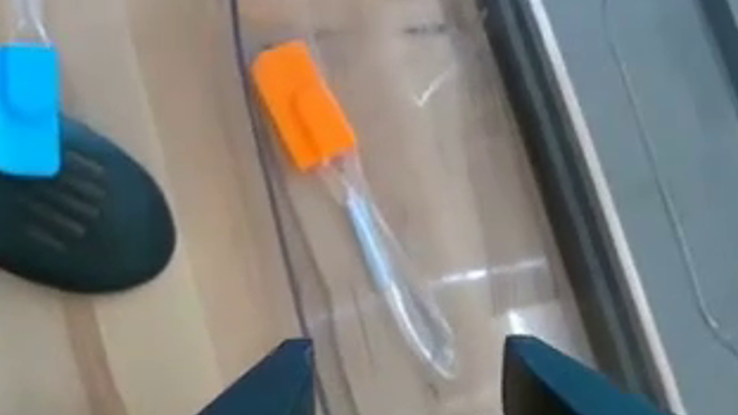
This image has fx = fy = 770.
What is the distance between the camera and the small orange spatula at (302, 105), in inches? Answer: approx. 14.5 inches
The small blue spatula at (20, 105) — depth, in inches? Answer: approx. 11.9 inches
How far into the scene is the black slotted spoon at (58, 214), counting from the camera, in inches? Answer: approx. 12.1 inches
